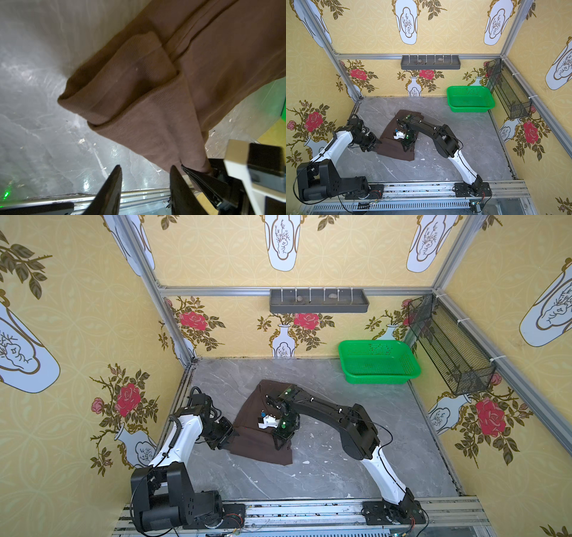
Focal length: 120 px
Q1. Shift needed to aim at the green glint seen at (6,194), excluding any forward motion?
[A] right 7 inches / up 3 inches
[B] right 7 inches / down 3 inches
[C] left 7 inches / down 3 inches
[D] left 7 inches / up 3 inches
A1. C

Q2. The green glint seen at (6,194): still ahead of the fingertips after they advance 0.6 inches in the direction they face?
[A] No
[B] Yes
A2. B

